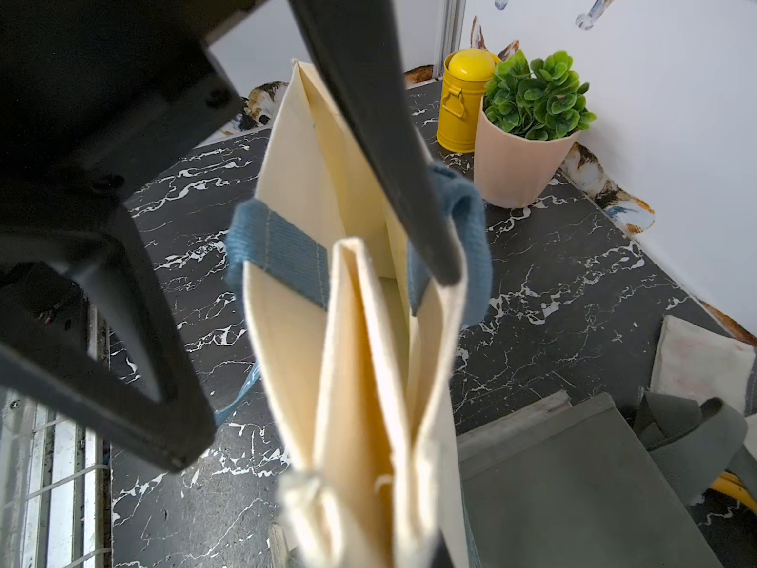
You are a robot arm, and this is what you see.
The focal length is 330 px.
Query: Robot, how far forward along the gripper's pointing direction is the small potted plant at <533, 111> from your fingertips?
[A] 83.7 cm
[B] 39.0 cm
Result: [B]
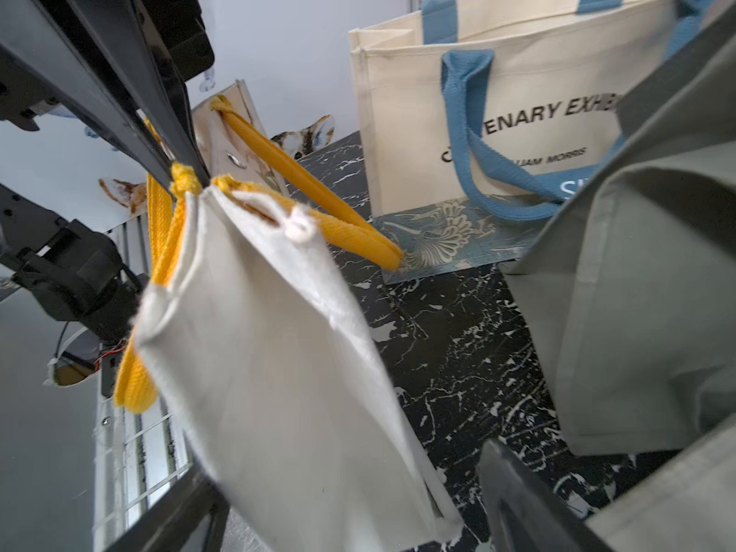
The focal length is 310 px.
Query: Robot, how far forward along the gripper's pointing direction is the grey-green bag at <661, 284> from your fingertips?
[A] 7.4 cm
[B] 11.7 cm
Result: [B]
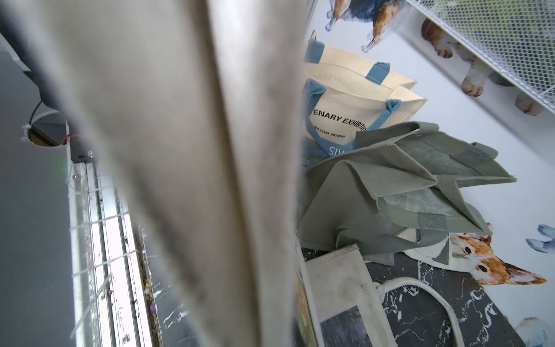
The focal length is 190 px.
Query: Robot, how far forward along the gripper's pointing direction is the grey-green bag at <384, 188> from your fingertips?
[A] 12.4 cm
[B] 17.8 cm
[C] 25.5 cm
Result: [B]
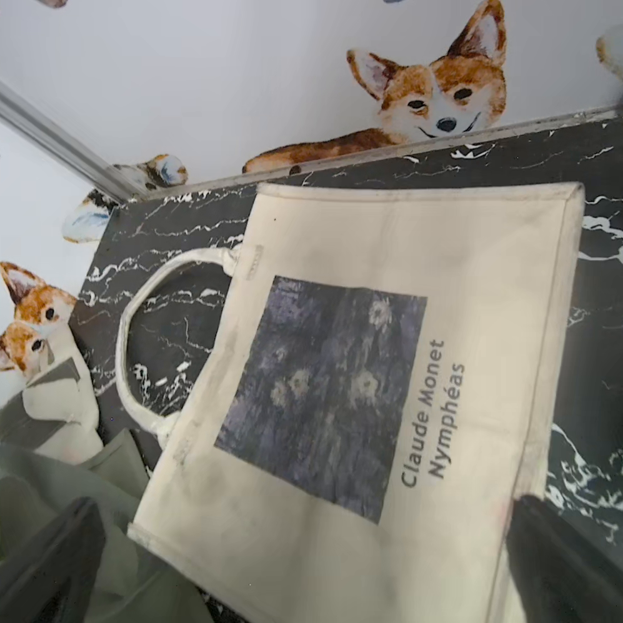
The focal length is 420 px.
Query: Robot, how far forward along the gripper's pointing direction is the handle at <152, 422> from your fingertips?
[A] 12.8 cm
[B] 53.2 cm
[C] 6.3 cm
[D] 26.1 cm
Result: [D]
